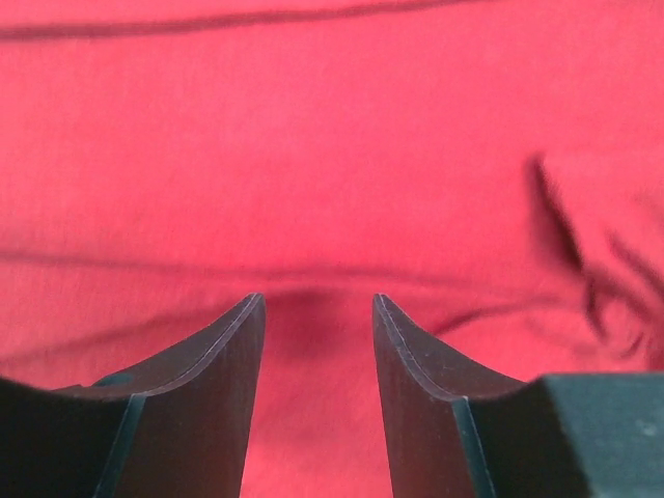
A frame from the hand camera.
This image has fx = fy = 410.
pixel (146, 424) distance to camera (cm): 6
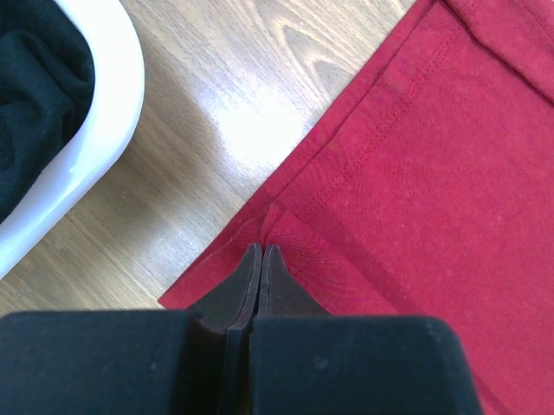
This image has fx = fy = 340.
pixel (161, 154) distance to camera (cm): 20
